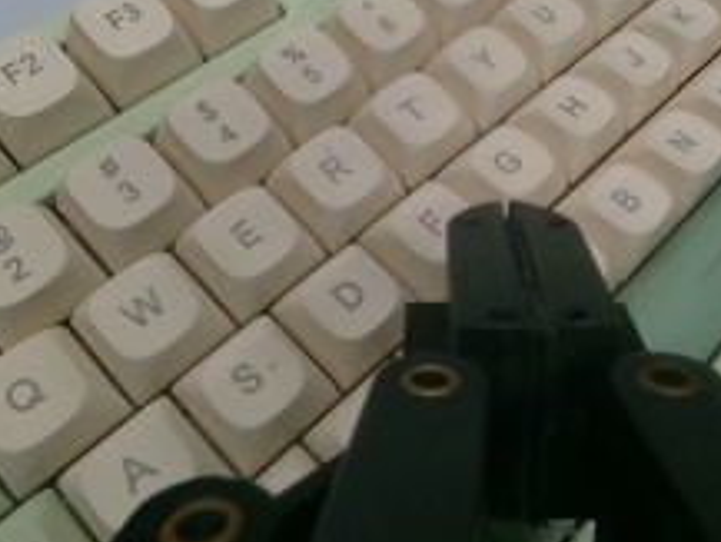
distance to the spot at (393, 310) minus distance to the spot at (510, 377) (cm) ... 3.8
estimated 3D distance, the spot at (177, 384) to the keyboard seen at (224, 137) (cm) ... 4.1
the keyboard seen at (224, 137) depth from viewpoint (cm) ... 12.2
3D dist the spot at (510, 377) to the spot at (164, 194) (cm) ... 6.7
